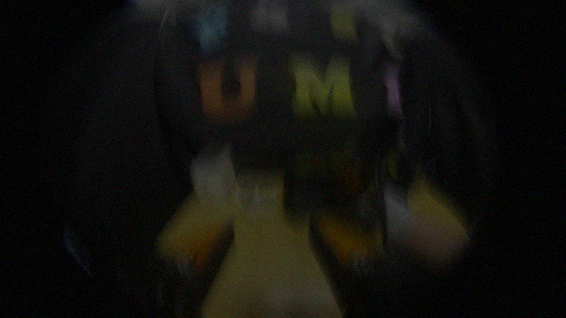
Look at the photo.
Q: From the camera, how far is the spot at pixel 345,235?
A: Around 10.7cm
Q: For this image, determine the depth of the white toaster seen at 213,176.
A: Around 46.4cm
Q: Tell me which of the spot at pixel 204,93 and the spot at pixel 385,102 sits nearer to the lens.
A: The spot at pixel 204,93
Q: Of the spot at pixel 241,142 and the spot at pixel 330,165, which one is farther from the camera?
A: The spot at pixel 241,142
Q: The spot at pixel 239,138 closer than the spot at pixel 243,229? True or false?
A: False
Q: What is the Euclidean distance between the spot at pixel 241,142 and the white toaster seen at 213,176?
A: Around 27.5cm
